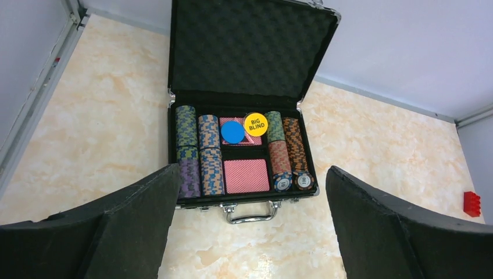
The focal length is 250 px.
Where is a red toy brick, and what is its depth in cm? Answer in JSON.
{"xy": [471, 197], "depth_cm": 70.2}
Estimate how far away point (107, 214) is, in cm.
7.5
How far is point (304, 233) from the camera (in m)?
0.52
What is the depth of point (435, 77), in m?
0.69
